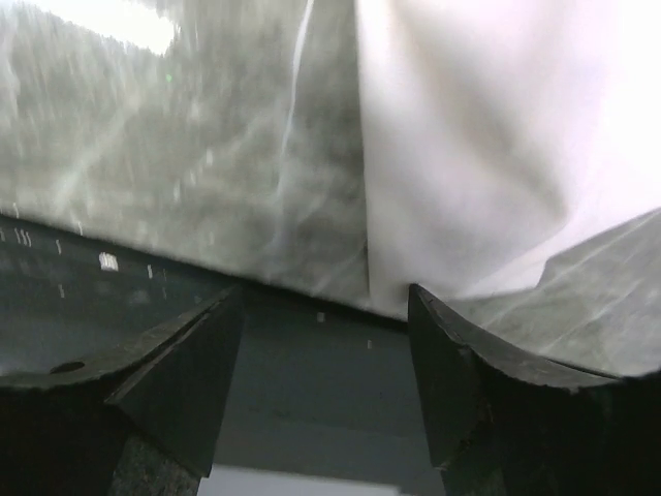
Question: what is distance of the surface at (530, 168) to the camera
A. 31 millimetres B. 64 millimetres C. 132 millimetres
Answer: C. 132 millimetres

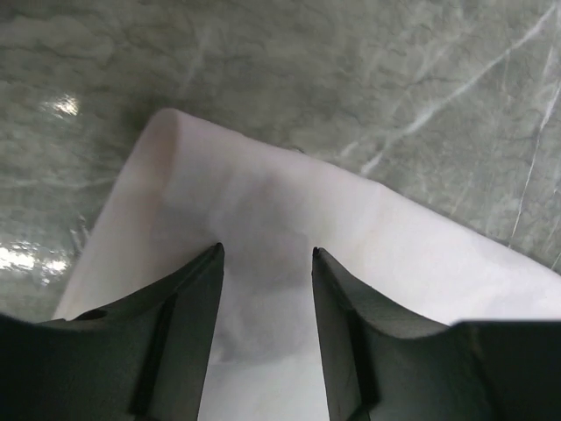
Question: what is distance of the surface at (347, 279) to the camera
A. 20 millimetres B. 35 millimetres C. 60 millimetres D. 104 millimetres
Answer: D. 104 millimetres

